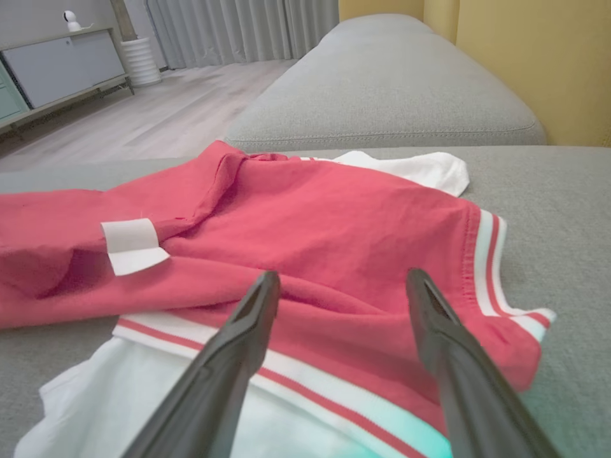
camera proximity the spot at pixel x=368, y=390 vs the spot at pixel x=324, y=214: the spot at pixel x=368, y=390
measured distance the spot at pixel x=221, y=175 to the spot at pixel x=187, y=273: 10 centimetres
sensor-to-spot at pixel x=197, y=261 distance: 17 centimetres
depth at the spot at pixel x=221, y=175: 24 centimetres
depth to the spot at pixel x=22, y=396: 15 centimetres
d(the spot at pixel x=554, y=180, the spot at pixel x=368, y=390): 24 centimetres
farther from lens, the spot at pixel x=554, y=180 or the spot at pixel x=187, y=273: the spot at pixel x=554, y=180
